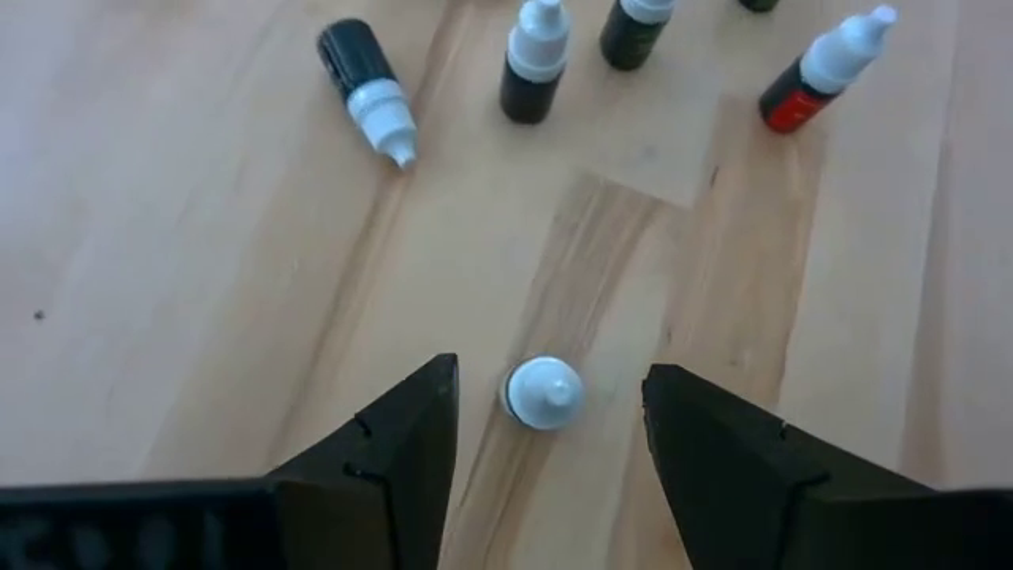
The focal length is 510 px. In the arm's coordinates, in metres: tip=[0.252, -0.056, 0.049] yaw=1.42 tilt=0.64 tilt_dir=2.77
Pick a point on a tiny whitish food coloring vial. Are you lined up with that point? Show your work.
Tiny whitish food coloring vial: at (353, 57)
Where the gripper would land, going straight down: (548, 383)
Error right in the picture ≈ -0.053 m
Error up in the picture ≈ 0.098 m
Picture right, in the arm's axes = (cos(yaw), sin(yaw)) = (cos(1.42), sin(1.42)) = (0.150, 0.989)
Picture up, in the arm's axes = (-sin(yaw), cos(yaw)) = (-0.989, 0.150)
Move = error right × picture right + error up × picture up = -0.053 × (0.150, 0.989) + 0.098 × (-0.989, 0.150) = (-0.105, -0.038) m
Goal = tip + move = (0.252, -0.056) + (-0.105, -0.038) = (0.147, -0.094) m
Distance to move = √((-0.105)² + (-0.038)²) = 0.112 m
Lined up (within 0.02 m)? 0.112 ≥ 0.02, so no
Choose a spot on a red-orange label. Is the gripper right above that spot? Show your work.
Red-orange label: at (796, 110)
Where the gripper would land, going straight down: (548, 383)
Error right in the picture ≈ 0.092 m
Error up in the picture ≈ 0.094 m
Picture right, in the arm's axes = (cos(yaw), sin(yaw)) = (cos(1.42), sin(1.42)) = (0.150, 0.989)
Picture up, in the arm's axes = (-sin(yaw), cos(yaw)) = (-0.989, 0.150)
Move = error right × picture right + error up × picture up = 0.092 × (0.150, 0.989) + 0.094 × (-0.989, 0.150) = (-0.079, 0.105) m
Goal = tip + move = (0.252, -0.056) + (-0.079, 0.105) = (0.173, 0.049) m
Distance to move = √((-0.079)² + 0.105²) = 0.131 m
Lined up (within 0.02 m)? 0.131 ≥ 0.02, so no
